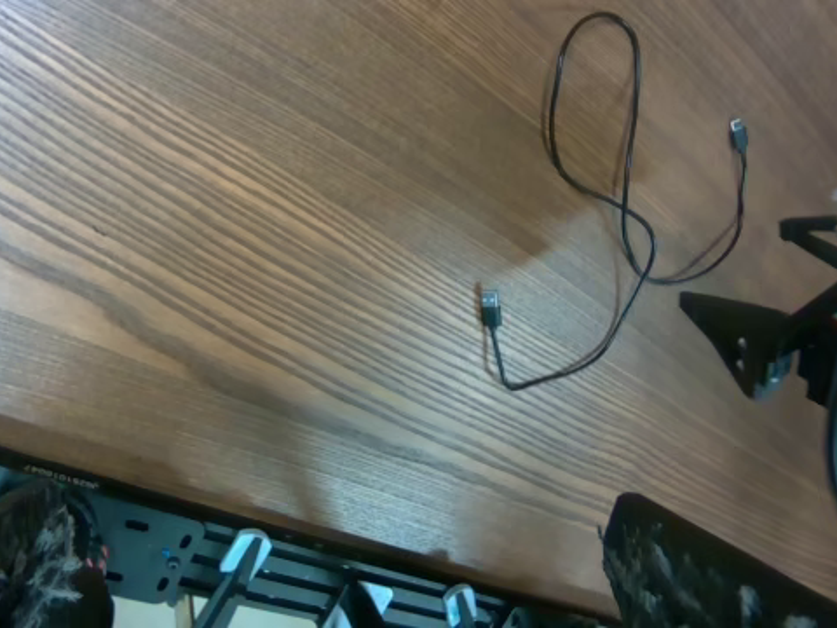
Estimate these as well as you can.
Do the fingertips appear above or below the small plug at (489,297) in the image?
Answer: below
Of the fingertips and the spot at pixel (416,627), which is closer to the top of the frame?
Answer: the fingertips
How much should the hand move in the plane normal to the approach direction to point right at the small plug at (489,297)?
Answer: 11.0 centimetres to the right and 10.6 centimetres down
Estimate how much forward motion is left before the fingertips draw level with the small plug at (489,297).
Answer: 32.3 centimetres
